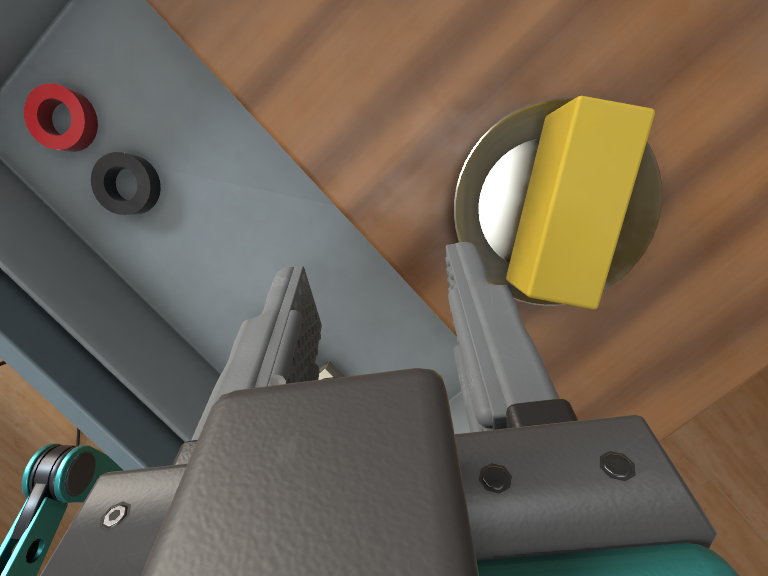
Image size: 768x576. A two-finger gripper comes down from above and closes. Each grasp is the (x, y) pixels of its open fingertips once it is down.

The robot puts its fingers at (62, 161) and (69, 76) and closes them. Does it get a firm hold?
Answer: Yes

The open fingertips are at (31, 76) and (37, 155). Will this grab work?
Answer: No

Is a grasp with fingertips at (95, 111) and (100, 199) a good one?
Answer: No

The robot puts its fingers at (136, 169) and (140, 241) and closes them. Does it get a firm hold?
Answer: No

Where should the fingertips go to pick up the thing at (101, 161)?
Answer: [[127, 143], [131, 225]]

